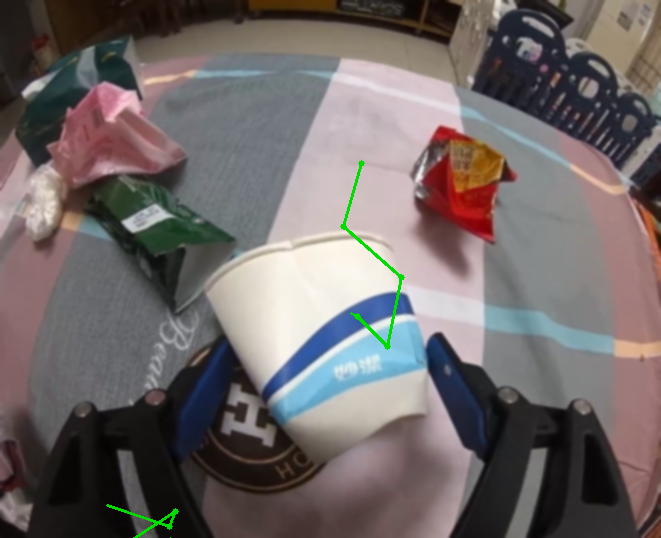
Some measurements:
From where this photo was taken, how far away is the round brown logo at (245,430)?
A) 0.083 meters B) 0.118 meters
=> B
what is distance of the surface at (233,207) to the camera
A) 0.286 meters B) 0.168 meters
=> B
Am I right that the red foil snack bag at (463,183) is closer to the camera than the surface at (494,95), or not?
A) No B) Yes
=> B
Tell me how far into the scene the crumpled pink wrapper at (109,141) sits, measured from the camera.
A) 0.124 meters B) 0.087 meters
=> A
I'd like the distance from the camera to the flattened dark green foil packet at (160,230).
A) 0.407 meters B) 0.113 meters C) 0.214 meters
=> B
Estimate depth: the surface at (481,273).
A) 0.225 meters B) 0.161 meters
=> B
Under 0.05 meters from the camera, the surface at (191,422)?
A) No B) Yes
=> A
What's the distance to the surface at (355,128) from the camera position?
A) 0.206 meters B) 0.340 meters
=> A
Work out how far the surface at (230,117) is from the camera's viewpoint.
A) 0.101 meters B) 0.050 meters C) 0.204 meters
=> C
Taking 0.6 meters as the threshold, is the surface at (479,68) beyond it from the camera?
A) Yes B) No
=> A
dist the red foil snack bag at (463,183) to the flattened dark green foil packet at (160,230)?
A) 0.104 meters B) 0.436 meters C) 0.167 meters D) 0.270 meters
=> C
